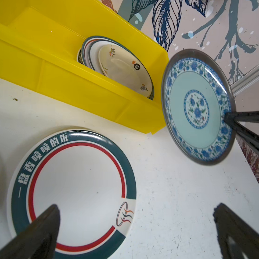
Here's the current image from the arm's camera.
(1) how far sideways is the cream plate at 121,67 from the tool tip
Reply in plain English.
Solution: The arm's lateral step to align the jaws with the cream plate at 121,67 is 32 mm to the left.
(2) how far sideways is the red-ringed plate at 72,191 from the tool tip
Reply in plain English.
Solution: The arm's lateral step to align the jaws with the red-ringed plate at 72,191 is 92 mm to the left.
(3) how far sideways is the yellow bin at 10,45 from the tool tip
Reply in plain English.
Solution: The arm's lateral step to align the jaws with the yellow bin at 10,45 is 164 mm to the left.
